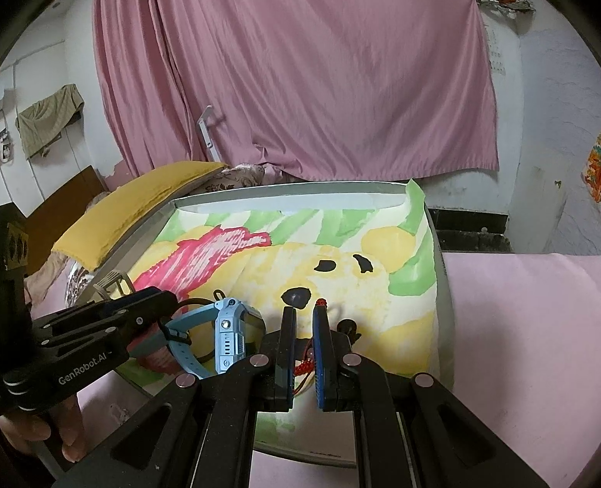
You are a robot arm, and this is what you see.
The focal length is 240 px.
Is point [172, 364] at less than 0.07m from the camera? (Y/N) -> N
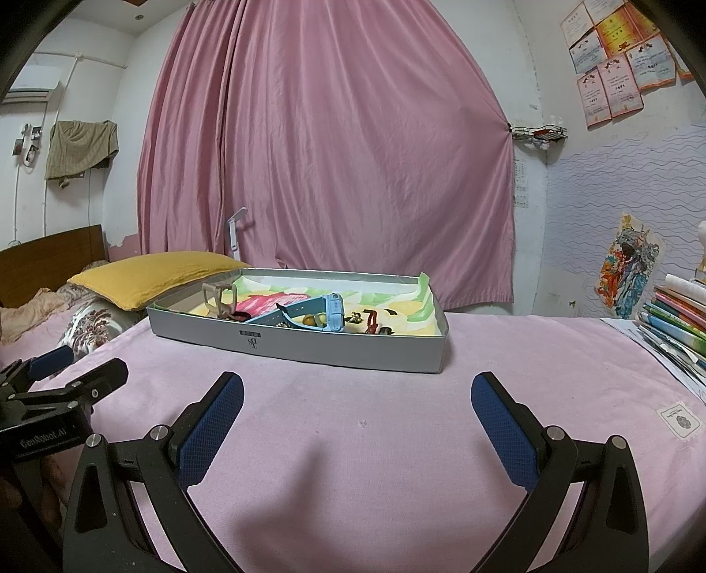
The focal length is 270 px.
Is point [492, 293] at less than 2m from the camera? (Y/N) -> Y
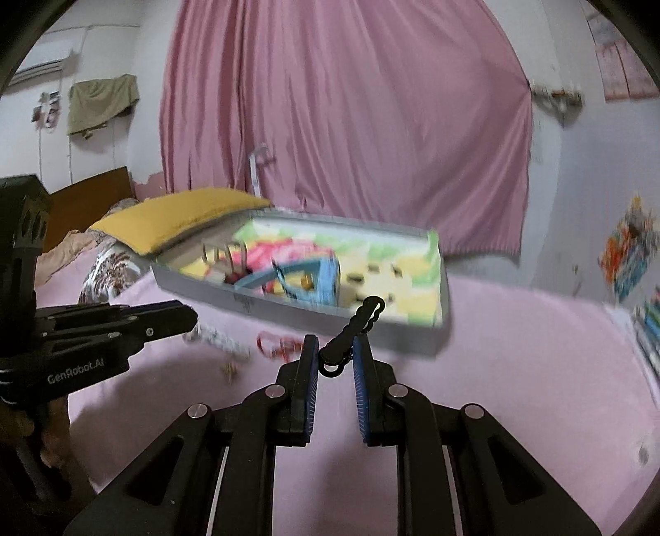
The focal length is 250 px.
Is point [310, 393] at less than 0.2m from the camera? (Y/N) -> Y
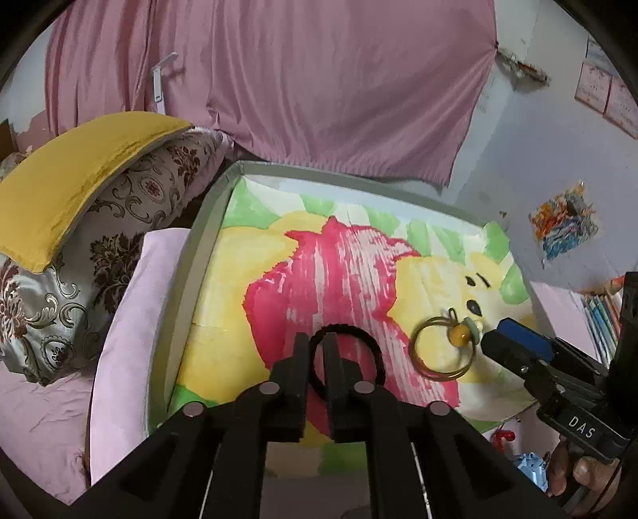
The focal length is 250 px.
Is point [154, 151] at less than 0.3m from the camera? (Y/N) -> N
